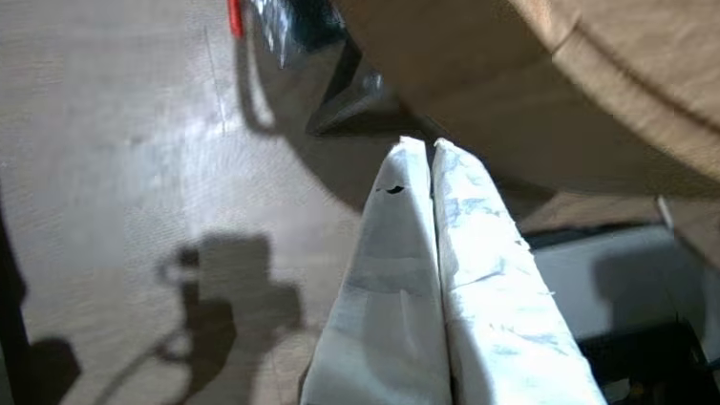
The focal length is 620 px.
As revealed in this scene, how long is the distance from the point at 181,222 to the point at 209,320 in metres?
0.129

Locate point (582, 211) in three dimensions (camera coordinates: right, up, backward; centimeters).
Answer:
(33.8, -1.3, -93.8)

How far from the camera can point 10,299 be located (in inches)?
28.71

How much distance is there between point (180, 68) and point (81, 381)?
39.9 centimetres

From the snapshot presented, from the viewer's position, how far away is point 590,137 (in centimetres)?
24.4

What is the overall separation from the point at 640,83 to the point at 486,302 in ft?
0.534

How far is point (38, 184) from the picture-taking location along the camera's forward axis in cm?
73.2

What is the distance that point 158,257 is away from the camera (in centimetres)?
76.8

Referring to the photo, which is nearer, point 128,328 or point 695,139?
point 695,139

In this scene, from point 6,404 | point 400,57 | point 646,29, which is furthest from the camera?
point 6,404

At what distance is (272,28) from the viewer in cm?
77.6

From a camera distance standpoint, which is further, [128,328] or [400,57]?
[128,328]

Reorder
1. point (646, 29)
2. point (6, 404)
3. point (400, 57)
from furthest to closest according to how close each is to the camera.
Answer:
1. point (6, 404)
2. point (400, 57)
3. point (646, 29)

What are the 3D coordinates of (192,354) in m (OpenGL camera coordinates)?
(-0.211, -0.191, -0.782)

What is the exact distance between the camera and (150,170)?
762 mm

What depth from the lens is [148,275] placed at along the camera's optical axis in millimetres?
766

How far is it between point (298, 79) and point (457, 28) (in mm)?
583

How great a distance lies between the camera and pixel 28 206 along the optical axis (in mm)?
730

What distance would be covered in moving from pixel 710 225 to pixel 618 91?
0.915m

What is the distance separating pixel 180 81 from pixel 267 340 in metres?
0.346

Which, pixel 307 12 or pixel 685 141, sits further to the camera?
pixel 307 12

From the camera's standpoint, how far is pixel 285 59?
78.8 cm

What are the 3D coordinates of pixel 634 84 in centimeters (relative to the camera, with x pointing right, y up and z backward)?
(9.8, 4.2, -21.8)
